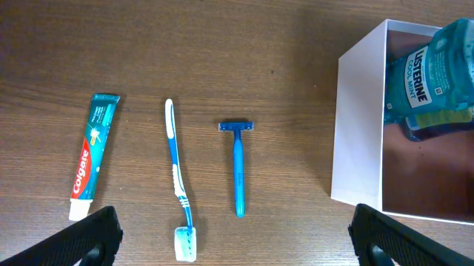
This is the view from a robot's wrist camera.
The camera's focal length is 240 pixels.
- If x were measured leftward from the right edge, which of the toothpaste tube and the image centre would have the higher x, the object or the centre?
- the object
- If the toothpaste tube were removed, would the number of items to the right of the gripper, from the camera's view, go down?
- no
